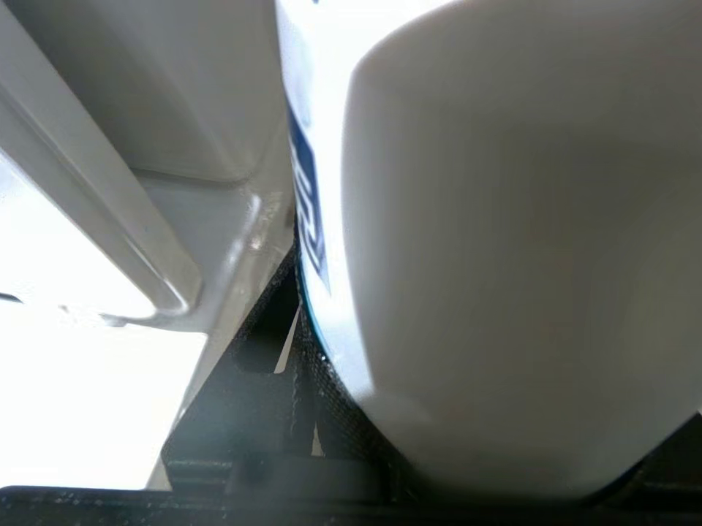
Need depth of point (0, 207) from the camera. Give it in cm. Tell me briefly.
The camera is separated from point (0, 207) by 19.6 centimetres.

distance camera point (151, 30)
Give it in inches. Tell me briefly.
Along the camera's viewing axis, point (151, 30) is 8.1 inches out.

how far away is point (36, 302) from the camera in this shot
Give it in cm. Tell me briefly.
From the lens, point (36, 302) is about 28.3 centimetres away.

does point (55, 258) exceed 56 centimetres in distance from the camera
no

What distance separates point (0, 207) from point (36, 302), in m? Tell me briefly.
The distance separating point (0, 207) and point (36, 302) is roughly 0.106 metres.

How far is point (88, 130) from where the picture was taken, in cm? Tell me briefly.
The z-distance from the camera to point (88, 130) is 18.5 centimetres.

